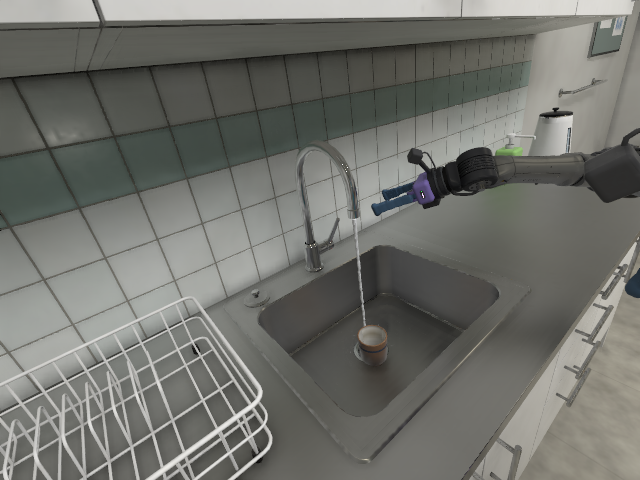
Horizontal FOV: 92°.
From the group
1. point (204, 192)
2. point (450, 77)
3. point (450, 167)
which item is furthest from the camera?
point (450, 77)

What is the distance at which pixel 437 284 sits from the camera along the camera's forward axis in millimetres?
842

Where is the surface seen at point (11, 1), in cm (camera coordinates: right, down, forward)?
(-24.7, -19.1, 24.6)

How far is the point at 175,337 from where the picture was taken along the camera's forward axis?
701 millimetres

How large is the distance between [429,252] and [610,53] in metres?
2.544

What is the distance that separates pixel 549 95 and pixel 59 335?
7.679 ft

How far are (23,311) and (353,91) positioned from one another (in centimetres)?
90.3

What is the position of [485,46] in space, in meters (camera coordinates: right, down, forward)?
(0.653, -0.764, 1.214)

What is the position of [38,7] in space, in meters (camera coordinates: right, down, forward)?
(-0.234, -0.193, 0.255)

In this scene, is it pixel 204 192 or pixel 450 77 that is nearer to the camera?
pixel 204 192

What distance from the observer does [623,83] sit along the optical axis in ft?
8.212

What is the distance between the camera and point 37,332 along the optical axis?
582 millimetres

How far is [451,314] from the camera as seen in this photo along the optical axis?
2.744ft

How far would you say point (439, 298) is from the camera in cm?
85.2

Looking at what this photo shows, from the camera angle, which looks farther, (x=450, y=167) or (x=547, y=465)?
(x=547, y=465)

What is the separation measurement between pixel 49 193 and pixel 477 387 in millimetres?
793

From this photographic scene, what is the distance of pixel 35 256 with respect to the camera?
550 millimetres

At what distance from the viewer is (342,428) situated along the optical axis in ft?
1.511

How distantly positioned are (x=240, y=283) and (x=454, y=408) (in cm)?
56.8

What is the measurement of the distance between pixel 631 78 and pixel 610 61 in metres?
0.480

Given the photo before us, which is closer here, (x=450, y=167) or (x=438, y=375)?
(x=438, y=375)

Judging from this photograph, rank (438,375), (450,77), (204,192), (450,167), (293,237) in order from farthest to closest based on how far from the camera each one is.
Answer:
1. (450,77)
2. (293,237)
3. (204,192)
4. (450,167)
5. (438,375)

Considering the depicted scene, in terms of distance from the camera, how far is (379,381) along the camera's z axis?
72.0cm
